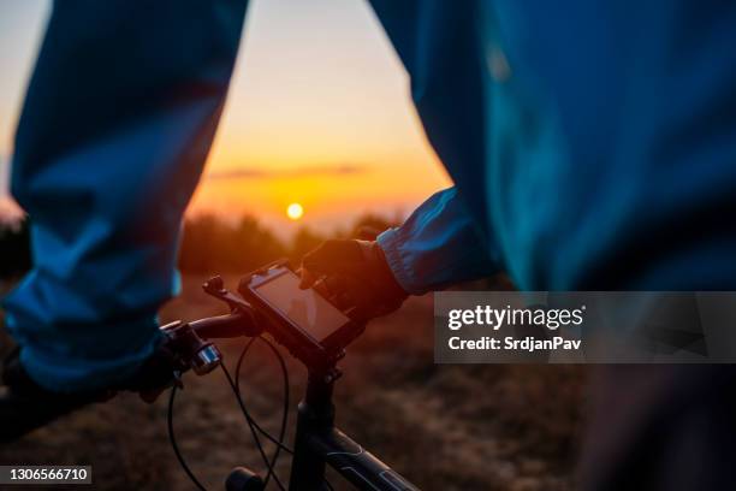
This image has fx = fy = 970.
### So how long's the smartphone?
14.0 cm.

### I'm curious how wide the smartphone is.
7.4 cm.

### I'm about to grab the black glove at 352,277. How wide is it?
8.7 cm.

### Please tell me the depth of the black glove at 352,277 as seen from the camera.
114.3 cm.

